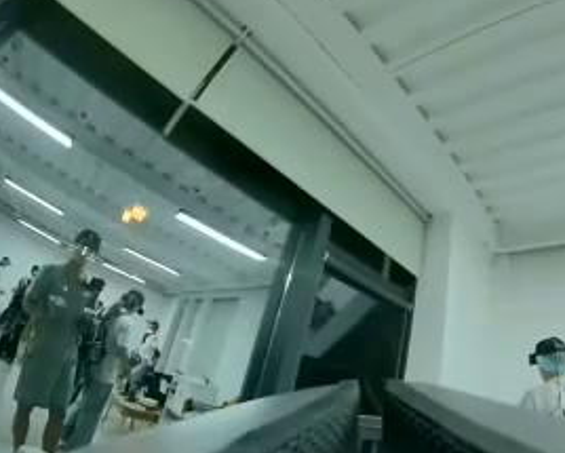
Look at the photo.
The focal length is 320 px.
the point at (327, 72) distance to camera: 1.40 m
depth reading for the point at (460, 74): 1.45 m
the point at (321, 228) range from camera: 1.54 m
the point at (496, 68)–the point at (190, 146) distance: 1.59 m
the point at (426, 36) distance to camera: 1.36 m
